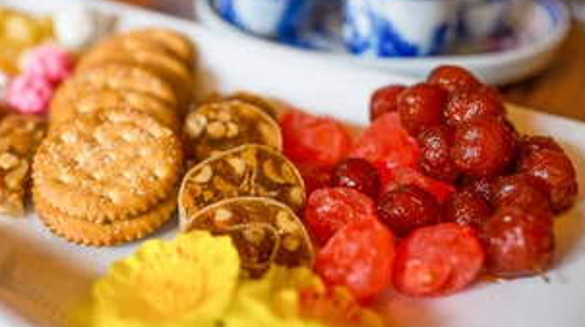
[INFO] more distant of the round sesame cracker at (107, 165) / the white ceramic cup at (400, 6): the white ceramic cup
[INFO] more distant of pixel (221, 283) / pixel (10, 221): pixel (10, 221)
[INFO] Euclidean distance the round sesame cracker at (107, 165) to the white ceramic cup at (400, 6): 148 mm
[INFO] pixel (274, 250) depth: 280 mm
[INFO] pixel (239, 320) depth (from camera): 247 mm
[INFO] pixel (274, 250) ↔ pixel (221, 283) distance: 29 mm
